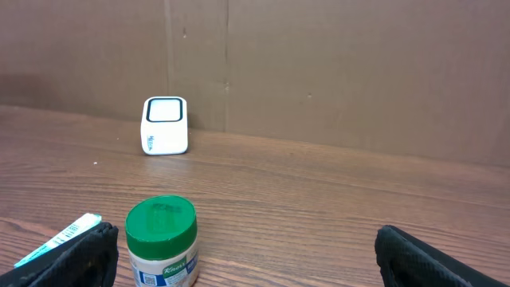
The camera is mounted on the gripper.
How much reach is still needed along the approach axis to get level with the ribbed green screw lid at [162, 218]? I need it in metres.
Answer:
0.122 metres
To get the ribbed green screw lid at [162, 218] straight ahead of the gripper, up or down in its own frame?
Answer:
down
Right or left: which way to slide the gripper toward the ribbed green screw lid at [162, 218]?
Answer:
left
